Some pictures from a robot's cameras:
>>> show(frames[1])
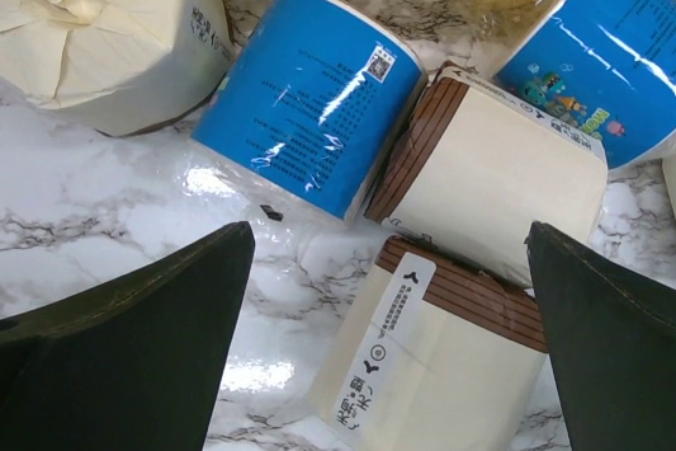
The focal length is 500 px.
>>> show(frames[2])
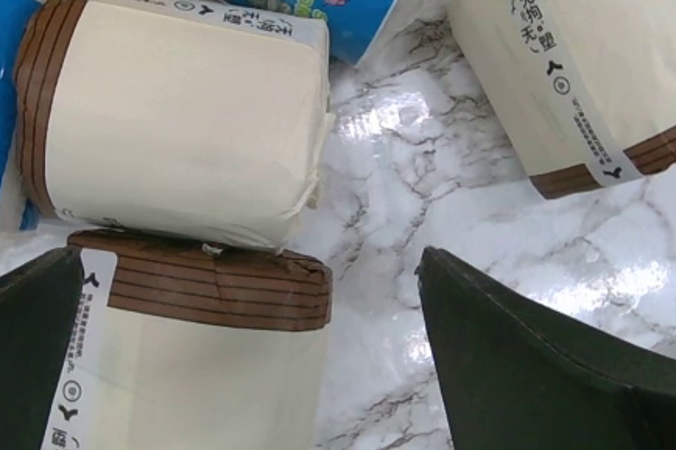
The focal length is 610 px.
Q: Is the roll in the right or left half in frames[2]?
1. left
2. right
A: 1.
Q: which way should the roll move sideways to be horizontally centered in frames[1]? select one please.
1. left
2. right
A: 1.
